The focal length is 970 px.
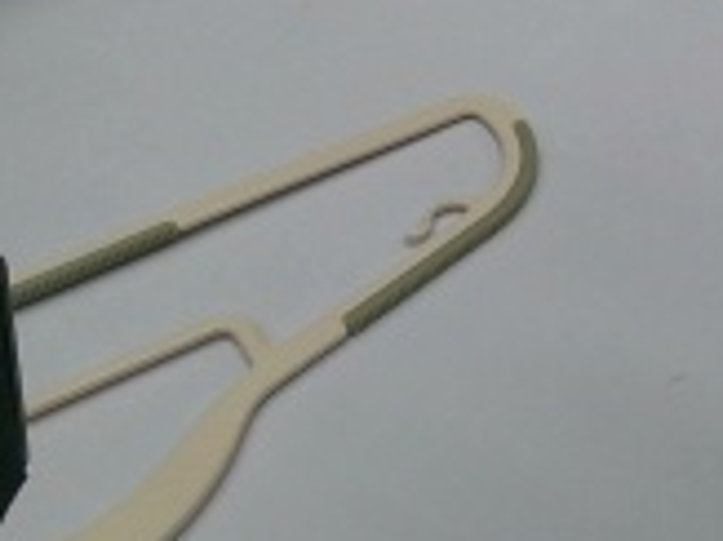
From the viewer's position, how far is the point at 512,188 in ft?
1.071

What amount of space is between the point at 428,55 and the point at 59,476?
234 mm

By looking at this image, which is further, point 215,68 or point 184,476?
point 215,68

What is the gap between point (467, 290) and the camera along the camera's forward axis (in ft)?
0.972

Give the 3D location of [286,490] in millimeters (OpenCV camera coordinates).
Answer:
(-19, 56, 248)

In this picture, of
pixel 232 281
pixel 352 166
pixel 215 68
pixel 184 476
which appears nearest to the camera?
pixel 184 476

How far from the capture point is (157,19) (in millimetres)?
454

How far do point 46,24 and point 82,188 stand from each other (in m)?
0.147

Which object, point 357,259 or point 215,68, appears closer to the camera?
point 357,259

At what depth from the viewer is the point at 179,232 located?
1.076ft

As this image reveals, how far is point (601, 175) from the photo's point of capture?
0.333m

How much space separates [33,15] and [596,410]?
1.143 ft

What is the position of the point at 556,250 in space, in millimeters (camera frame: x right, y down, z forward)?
(62, -7, 306)

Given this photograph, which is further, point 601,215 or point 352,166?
point 352,166

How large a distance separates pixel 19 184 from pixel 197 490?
0.168 m

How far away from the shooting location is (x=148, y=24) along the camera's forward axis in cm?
45.3

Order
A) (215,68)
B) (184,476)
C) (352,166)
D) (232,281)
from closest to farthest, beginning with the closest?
1. (184,476)
2. (232,281)
3. (352,166)
4. (215,68)

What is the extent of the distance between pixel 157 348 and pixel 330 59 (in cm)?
17.3

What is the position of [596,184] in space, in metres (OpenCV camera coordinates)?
(0.080, -0.030, 0.329)

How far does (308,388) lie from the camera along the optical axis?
10.72 inches

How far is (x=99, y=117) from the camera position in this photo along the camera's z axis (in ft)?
1.287

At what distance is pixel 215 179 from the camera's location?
0.351m

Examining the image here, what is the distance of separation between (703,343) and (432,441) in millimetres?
82
